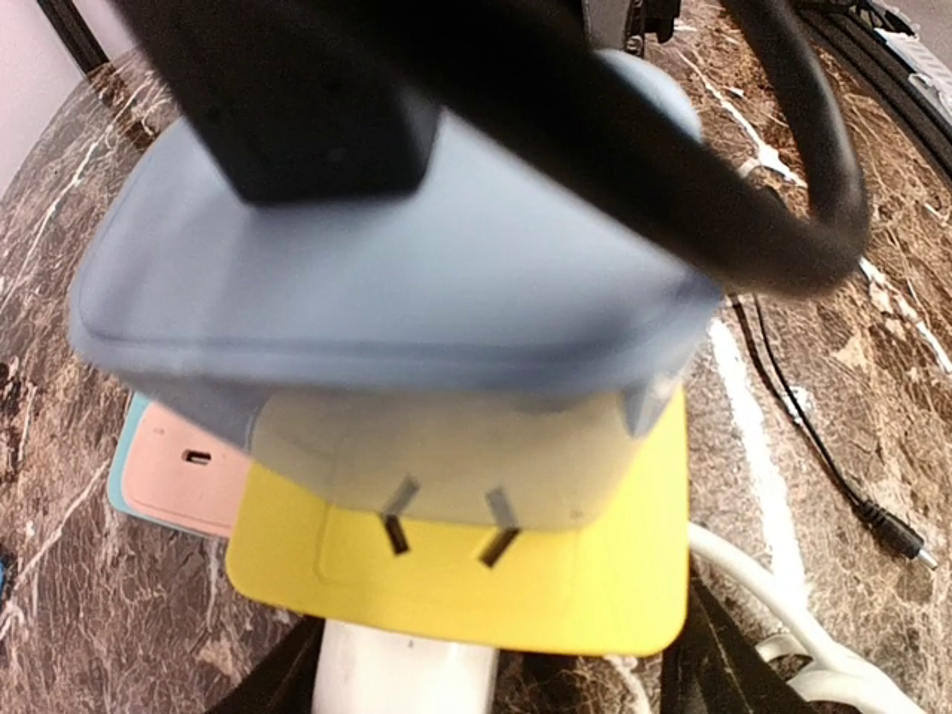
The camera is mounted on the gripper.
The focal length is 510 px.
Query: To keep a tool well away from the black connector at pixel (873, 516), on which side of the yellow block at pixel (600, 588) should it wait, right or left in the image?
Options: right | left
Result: left
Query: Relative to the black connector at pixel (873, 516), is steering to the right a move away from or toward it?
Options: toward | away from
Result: toward
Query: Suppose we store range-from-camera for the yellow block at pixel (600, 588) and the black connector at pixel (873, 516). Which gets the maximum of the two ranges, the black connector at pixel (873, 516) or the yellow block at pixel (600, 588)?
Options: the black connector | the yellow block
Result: the black connector
